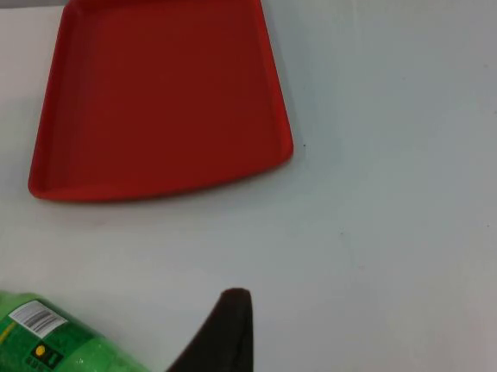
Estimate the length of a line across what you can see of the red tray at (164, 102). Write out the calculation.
True span ≈ 25.5 cm
Edges: (45, 100), (273, 64)
Apparent span = √((273 − 45)² + (100 − 64)²) = 231 px
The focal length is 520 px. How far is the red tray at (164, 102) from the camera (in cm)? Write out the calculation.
Depth = focal length × true span / apparent span = 520 × 25.5 / 231 = 57.4 cm
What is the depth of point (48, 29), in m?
0.691
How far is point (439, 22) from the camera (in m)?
0.643
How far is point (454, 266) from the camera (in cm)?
43.0
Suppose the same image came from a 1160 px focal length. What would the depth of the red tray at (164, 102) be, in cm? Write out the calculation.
Depth = focal length × true span / apparent span = 1160 × 25.5 / 231 = 128.1 cm
